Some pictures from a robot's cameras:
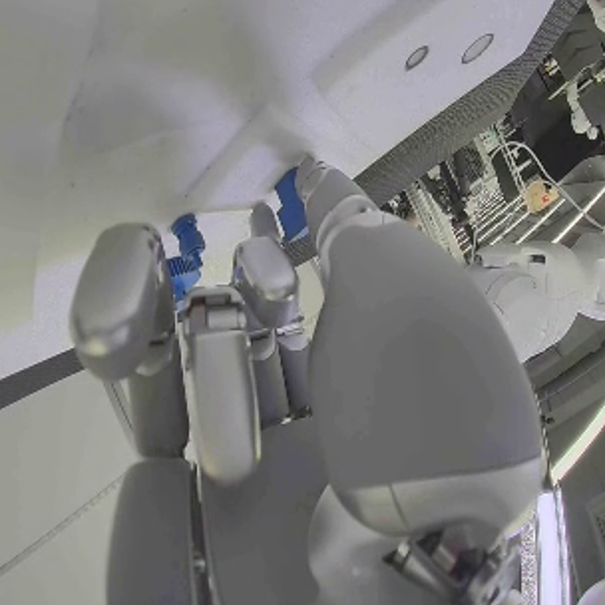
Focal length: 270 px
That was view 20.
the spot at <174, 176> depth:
91 mm
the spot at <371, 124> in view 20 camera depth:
137 mm
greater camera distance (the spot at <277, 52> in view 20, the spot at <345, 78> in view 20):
The spot at <345, 78> in view 20
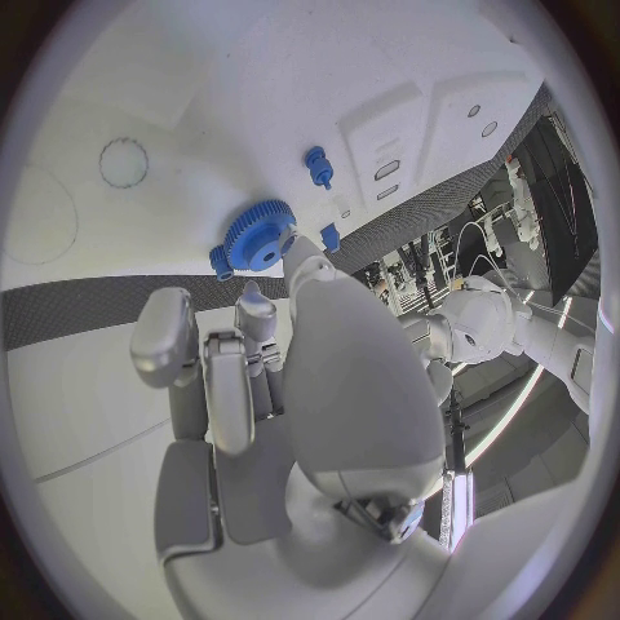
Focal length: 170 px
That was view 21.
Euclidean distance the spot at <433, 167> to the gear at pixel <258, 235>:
183 mm
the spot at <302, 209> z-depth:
142 mm
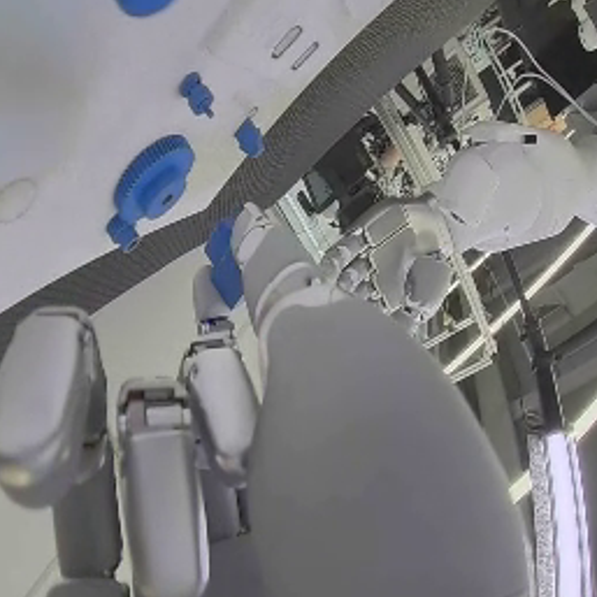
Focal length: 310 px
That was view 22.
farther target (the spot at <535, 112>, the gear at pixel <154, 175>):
The spot at <535, 112>
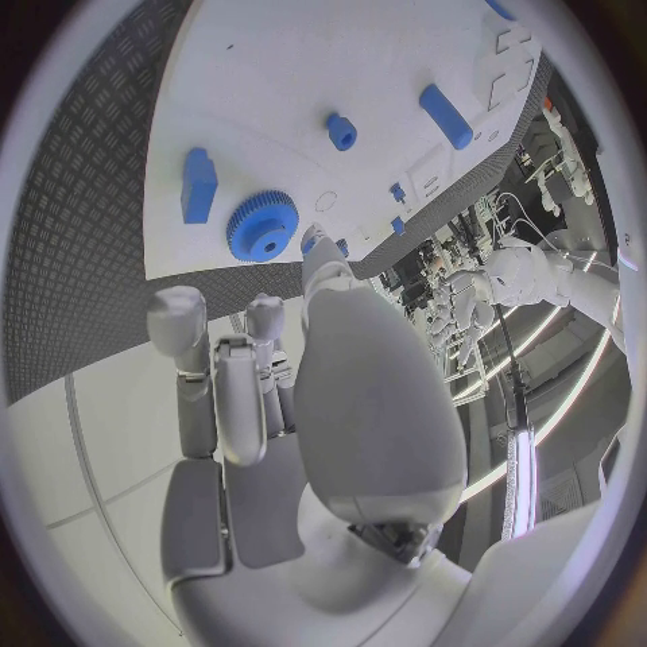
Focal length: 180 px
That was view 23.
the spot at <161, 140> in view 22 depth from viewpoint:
178 mm
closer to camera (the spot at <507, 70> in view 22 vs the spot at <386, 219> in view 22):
The spot at <386, 219> in view 22
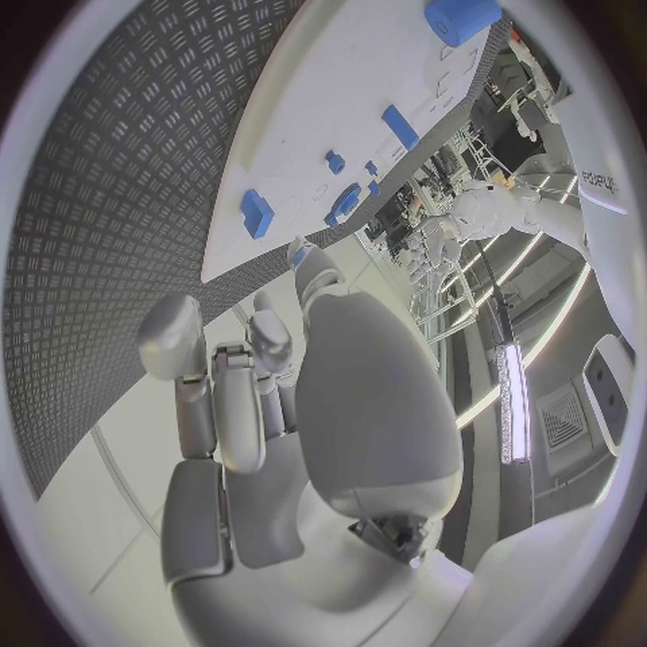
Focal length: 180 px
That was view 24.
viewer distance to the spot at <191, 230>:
109 mm
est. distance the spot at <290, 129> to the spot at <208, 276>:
140 mm
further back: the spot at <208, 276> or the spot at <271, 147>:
The spot at <208, 276>
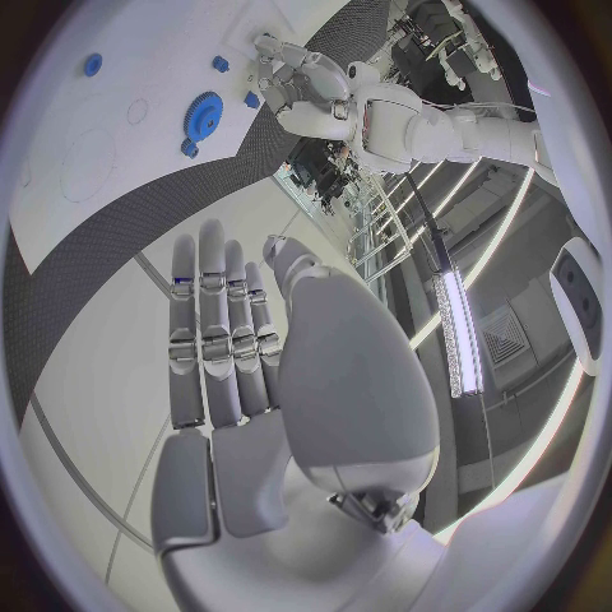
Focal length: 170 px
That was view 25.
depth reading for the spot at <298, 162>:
1676 mm
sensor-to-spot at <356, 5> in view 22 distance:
195 mm
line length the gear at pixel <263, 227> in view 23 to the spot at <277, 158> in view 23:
39 mm
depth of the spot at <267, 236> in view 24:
207 mm
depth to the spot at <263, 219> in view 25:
1228 mm
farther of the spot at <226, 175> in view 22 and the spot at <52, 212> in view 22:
The spot at <226, 175> in view 22
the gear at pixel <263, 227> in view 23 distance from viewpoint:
118 mm
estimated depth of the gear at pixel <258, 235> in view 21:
120 mm
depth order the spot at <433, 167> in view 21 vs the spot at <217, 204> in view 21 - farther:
The spot at <433, 167> in view 21
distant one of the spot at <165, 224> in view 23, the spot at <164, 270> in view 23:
The spot at <164, 270> in view 23
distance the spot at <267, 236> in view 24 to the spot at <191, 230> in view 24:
107 mm
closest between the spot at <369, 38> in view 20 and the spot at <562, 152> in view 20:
The spot at <369, 38> in view 20
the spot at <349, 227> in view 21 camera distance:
216 mm
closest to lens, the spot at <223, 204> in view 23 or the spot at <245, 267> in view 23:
The spot at <223, 204> in view 23
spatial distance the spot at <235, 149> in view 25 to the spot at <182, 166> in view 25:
137 mm
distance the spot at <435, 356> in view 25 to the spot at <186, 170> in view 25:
2591 mm
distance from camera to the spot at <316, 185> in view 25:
1775 mm
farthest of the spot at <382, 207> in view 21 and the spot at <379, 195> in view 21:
The spot at <382, 207> in view 21
